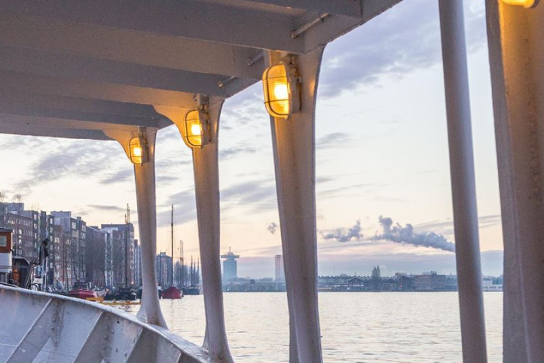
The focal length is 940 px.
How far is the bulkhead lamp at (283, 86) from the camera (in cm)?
487.1
